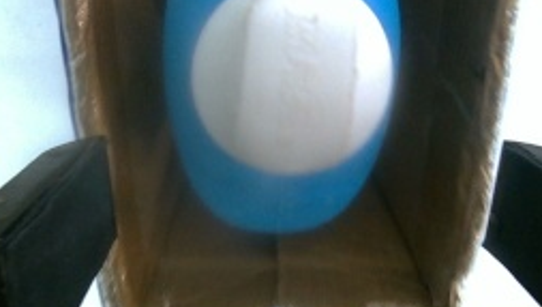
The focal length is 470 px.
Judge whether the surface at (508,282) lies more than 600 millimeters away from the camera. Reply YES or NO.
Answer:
NO
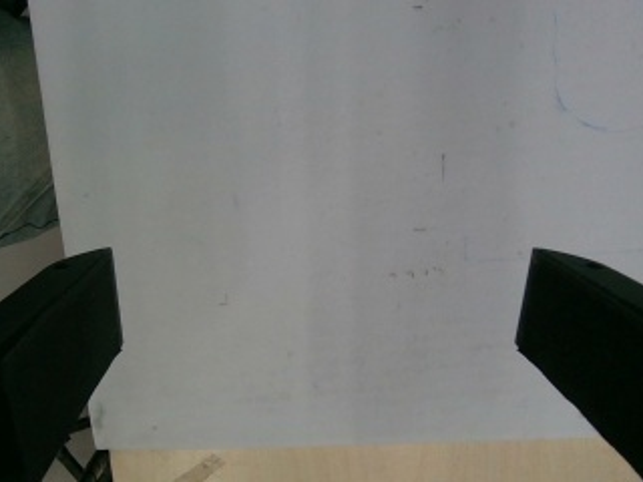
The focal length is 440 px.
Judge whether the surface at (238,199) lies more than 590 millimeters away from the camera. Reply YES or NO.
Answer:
NO
